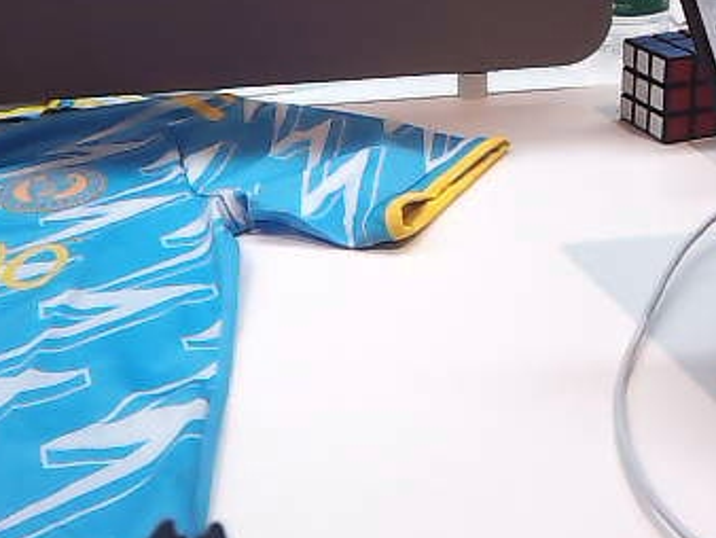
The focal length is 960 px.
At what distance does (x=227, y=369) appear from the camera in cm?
44.5

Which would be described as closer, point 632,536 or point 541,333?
point 632,536

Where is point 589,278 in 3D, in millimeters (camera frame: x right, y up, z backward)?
(119, -4, -508)

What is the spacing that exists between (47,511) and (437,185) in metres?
0.32

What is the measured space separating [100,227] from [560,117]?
0.35 m

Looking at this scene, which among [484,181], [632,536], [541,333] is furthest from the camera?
[484,181]

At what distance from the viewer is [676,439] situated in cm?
39.5

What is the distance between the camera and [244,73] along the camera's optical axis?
0.74 metres

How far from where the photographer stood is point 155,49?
0.73m

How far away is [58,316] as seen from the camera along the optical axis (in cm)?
49.2

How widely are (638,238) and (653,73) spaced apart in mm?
165

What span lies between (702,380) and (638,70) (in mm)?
312

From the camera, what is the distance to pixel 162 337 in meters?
0.47

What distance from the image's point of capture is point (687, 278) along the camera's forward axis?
507 mm

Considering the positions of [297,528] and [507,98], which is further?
[507,98]

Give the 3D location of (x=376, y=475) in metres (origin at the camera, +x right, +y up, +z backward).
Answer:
(0.007, -0.079, -0.380)

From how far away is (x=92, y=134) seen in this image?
728mm

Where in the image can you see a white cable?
[632, 462]
